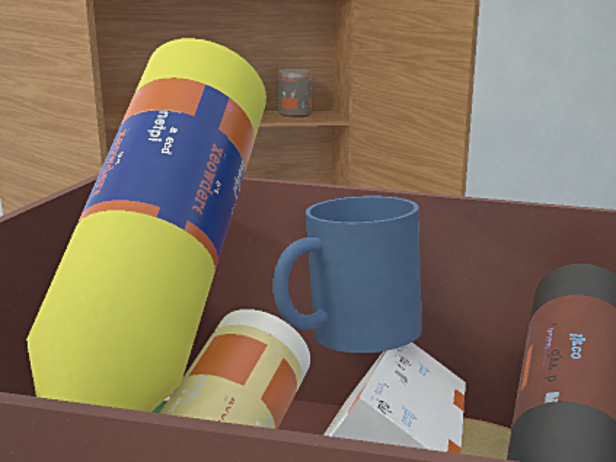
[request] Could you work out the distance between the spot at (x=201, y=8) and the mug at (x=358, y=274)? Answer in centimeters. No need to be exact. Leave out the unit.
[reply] 157
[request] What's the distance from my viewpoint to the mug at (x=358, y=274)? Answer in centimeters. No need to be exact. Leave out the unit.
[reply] 52
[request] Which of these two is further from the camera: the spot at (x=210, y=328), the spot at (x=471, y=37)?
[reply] spot at (x=471, y=37)
